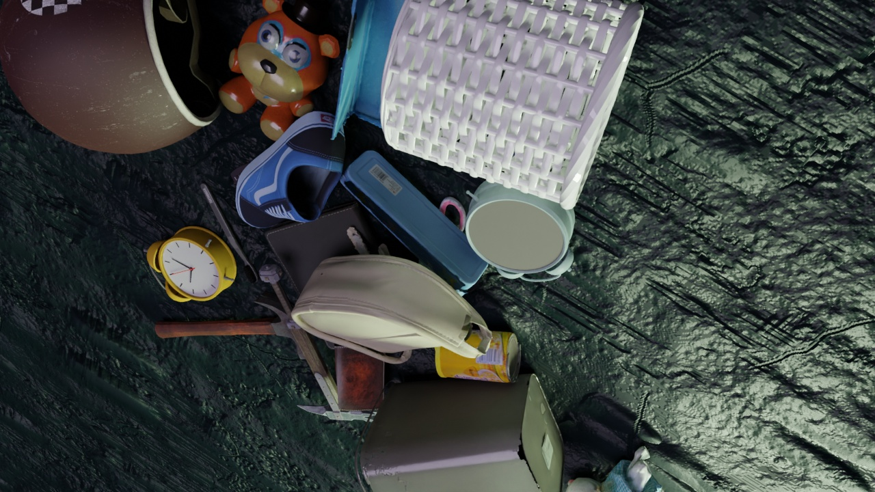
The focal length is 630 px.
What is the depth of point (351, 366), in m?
0.920
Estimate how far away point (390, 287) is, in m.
0.724
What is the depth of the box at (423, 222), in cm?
77.0
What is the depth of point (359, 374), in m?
0.910
